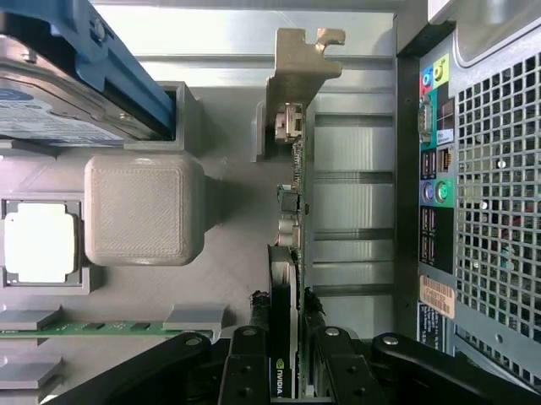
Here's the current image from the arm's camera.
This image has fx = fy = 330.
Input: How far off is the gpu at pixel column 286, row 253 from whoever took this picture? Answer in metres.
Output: 0.153 metres
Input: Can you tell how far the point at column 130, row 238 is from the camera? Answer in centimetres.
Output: 8.3 centimetres
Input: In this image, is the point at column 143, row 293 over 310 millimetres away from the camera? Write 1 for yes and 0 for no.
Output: 0
